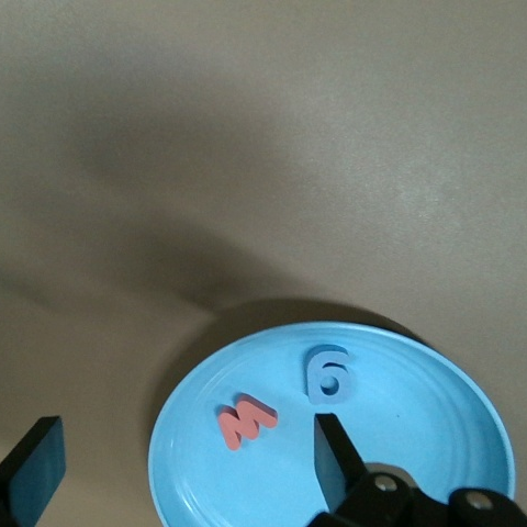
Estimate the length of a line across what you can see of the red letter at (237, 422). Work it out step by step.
Actual size ≈ 3.1 cm
Opposite edges: (222, 432), (266, 405)
Size in pixels = √((266 - 222)² + (432 - 405)²) = 52 px
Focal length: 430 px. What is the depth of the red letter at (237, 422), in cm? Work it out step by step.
Depth = focal length · actual size / size in pixels = 430 · 3.1 / 52 = 25.6 cm
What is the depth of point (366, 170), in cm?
21.1
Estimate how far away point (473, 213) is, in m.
0.210
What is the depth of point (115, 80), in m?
0.213
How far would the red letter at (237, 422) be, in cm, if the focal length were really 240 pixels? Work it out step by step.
Depth = focal length · actual size / size in pixels = 240 · 3.1 / 52 = 14.3 cm
